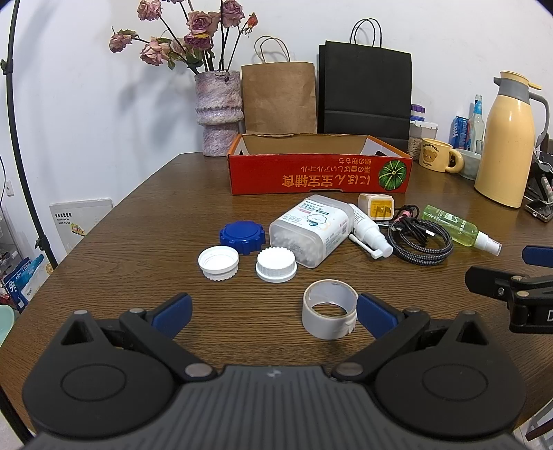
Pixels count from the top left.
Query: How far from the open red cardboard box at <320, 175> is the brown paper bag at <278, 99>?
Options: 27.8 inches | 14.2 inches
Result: 14.2 inches
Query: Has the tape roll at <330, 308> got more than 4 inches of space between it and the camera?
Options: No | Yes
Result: Yes
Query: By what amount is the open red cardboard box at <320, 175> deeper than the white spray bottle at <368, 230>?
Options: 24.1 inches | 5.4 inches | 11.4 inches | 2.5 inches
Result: 5.4 inches
